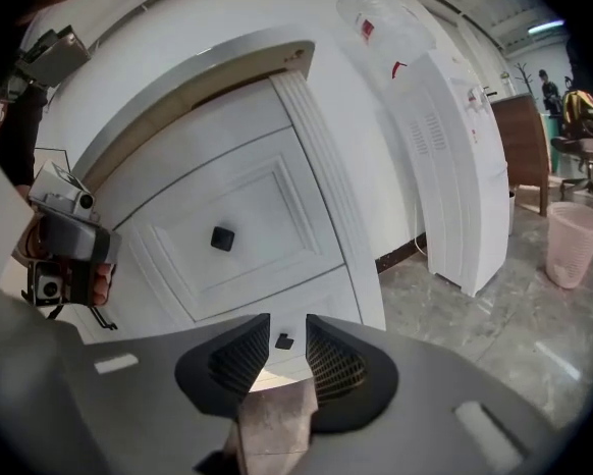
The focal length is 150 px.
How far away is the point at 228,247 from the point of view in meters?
0.196

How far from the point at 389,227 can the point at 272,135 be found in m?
0.791

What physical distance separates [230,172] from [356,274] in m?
0.244

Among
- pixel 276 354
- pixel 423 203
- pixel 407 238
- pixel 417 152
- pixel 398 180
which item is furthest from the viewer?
pixel 407 238

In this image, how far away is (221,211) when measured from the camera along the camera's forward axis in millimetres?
200

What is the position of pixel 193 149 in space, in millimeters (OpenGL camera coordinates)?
(-140, 123, -169)

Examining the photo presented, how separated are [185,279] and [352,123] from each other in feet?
2.777

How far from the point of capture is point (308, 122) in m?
0.182

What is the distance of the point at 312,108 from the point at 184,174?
0.657ft

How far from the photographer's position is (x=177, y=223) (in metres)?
0.191

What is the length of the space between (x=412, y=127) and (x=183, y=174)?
713 mm

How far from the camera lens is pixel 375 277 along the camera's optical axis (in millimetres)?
254

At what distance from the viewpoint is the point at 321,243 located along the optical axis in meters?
0.222

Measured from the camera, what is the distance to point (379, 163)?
0.670m

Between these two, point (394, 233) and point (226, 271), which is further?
point (394, 233)

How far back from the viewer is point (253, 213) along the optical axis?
8.15 inches

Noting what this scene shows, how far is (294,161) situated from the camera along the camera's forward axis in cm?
19.0

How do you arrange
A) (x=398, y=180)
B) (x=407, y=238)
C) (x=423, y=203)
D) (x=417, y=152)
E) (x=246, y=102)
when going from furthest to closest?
(x=407, y=238), (x=398, y=180), (x=423, y=203), (x=417, y=152), (x=246, y=102)

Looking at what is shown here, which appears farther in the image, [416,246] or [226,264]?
[416,246]

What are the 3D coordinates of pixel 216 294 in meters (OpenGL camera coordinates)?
(-0.128, -0.092, -0.221)

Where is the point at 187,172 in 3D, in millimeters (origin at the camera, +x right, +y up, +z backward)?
(-148, 91, -175)

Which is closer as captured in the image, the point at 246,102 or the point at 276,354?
the point at 246,102
